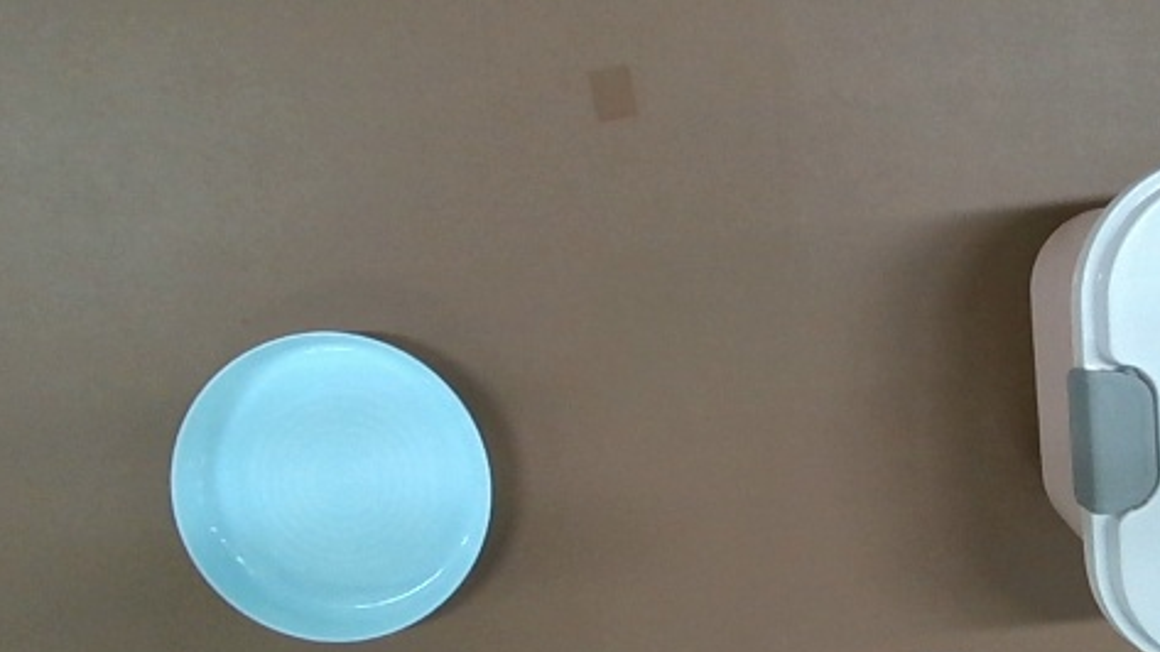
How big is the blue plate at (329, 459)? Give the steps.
True size: about 18.7 cm
Edges: (172, 486), (489, 486)
Size in pixels = 489 - 172 = 317 px
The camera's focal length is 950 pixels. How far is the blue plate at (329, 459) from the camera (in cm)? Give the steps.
Distance from the camera = focal length * true size / size in pixels = 950 * 18.7 / 317 = 56.0 cm
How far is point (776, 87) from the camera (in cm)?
54.6
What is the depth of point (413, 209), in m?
0.55
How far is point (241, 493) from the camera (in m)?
0.57
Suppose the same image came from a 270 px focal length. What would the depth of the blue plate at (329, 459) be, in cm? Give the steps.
Distance from the camera = focal length * true size / size in pixels = 270 * 18.7 / 317 = 15.9 cm
